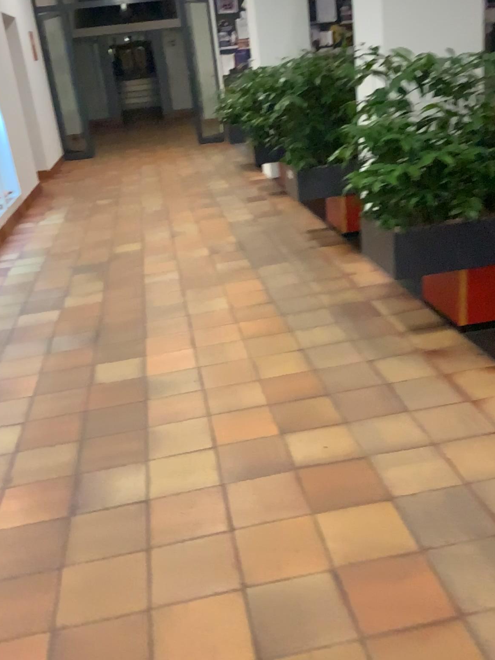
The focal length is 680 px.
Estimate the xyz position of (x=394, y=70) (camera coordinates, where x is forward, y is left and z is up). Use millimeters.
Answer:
(3206, -697, 1232)

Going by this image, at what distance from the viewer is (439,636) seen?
5.23 feet

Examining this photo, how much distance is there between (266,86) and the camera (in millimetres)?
4776

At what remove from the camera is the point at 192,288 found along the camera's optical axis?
4264 mm

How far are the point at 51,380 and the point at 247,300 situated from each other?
1218 millimetres

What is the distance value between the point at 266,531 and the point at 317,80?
353 centimetres

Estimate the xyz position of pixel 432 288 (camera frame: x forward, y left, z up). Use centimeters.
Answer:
(341, -93, 21)

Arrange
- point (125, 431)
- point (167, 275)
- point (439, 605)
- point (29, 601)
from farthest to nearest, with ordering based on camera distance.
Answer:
point (167, 275)
point (125, 431)
point (29, 601)
point (439, 605)

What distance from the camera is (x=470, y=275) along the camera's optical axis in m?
3.12

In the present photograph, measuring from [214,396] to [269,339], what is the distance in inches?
23.9

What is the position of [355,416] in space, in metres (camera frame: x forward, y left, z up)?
(2.58, -0.41, -0.33)

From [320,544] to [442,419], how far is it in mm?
791

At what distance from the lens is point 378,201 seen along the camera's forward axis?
3055 millimetres

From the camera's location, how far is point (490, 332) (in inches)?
123

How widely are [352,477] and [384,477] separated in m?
0.10

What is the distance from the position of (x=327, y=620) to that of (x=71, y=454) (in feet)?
4.18

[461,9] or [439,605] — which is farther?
[461,9]

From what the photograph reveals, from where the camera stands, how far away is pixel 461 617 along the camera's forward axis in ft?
5.37

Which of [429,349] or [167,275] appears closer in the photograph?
[429,349]

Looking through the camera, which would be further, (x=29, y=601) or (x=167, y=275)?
(x=167, y=275)

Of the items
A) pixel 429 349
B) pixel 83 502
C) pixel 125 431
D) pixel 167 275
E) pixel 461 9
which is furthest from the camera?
pixel 167 275

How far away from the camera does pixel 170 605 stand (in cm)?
181

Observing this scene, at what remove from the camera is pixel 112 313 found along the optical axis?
402 cm
